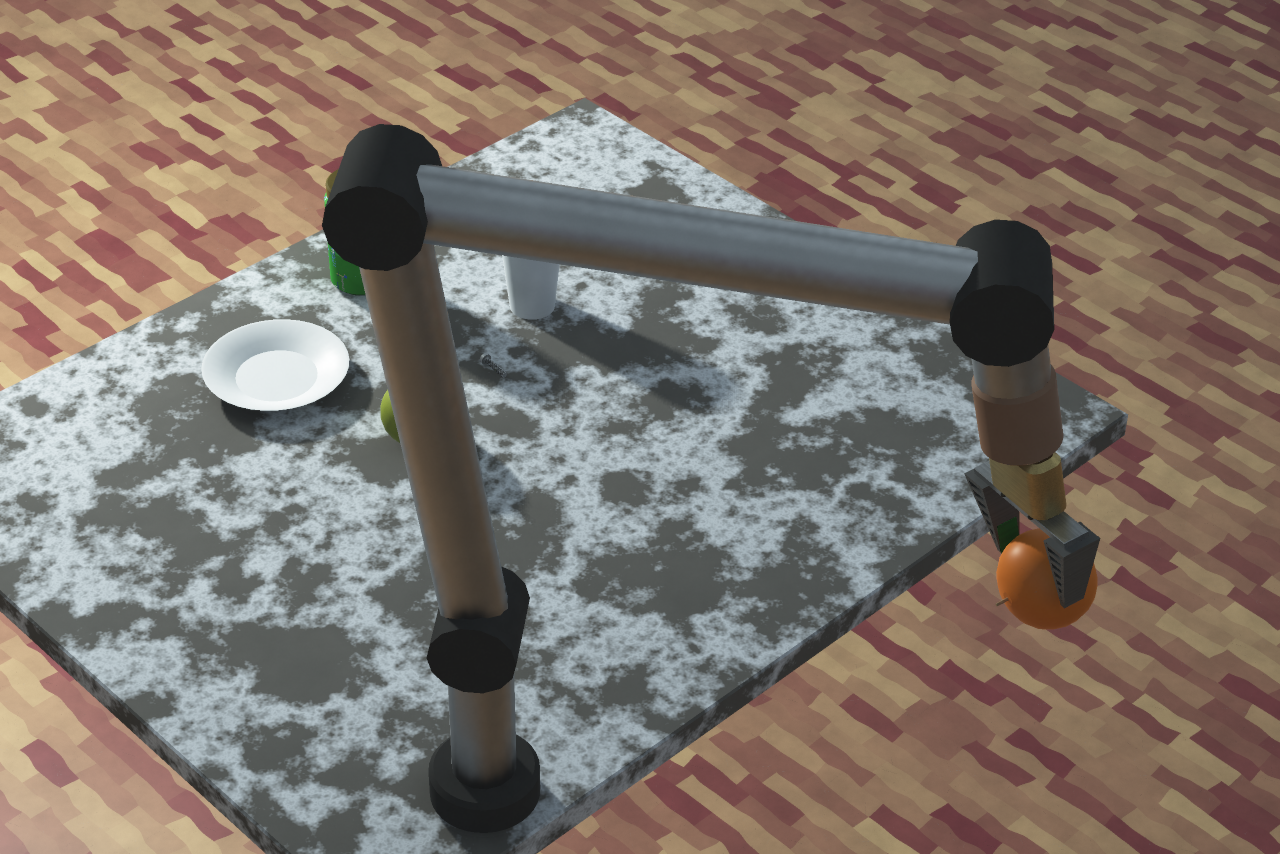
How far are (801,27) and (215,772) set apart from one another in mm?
2933

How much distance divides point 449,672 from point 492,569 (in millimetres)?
96

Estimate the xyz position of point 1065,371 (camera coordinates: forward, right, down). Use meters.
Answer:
(3.972, 0.666, -0.087)

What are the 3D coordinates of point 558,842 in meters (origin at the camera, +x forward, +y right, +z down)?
(3.220, -0.103, 0.527)

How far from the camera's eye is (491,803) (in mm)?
2024

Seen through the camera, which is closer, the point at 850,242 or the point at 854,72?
the point at 850,242

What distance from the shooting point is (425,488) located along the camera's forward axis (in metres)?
1.836

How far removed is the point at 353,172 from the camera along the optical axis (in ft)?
5.492

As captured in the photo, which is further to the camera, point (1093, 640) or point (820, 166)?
point (820, 166)

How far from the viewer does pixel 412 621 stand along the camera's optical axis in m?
2.231

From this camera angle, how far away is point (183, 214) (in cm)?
426.5

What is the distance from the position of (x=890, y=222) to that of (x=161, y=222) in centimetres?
122.3

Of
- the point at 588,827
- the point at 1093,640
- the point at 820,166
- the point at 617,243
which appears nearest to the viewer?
the point at 617,243

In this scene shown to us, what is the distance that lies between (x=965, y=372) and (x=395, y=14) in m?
2.500

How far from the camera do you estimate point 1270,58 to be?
4696mm

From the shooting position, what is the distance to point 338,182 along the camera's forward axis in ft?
5.509

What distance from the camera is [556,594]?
88.95 inches

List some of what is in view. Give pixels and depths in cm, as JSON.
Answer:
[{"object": "plate", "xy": [275, 365], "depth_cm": 249.8}]
